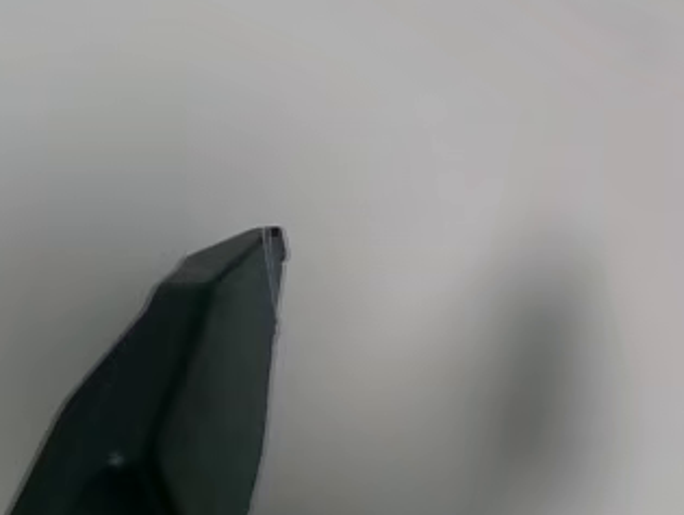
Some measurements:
So how far away from us is the spot at pixel <198, 396> in this picture? Measure in millimetres. Answer in a sentence.
Answer: The range from the camera to the spot at pixel <198, 396> is 95 mm.
Which is the more distant of the spot at pixel <259, 350> and the spot at pixel <140, 444>? Answer in a sentence.
Answer: Of the spot at pixel <259, 350> and the spot at pixel <140, 444>, the one with the larger depth is the spot at pixel <259, 350>.
Depth reading at the spot at pixel <105, 470>? Measure in millimetres. Answer in a sentence.
Answer: Looking through the camera, the spot at pixel <105, 470> is about 83 mm away.
From this vantage point, how far off is the spot at pixel <283, 361>? Measure in millimetres. Answer in a sentence.
Answer: In this image, the depth of the spot at pixel <283, 361> is roughly 167 mm.
The spot at pixel <283, 361> and the spot at pixel <105, 470>: distance? Measure in millimetres. Answer in a sentence.
Answer: The estimated distance from the spot at pixel <105, 470> to the spot at pixel <283, 361> is 85 mm.
So how far is the spot at pixel <259, 350> from the spot at pixel <198, 396>? Measure in millimetres. Answer in a sentence.
Answer: Going straight from the spot at pixel <259, 350> to the spot at pixel <198, 396> covers 21 mm.
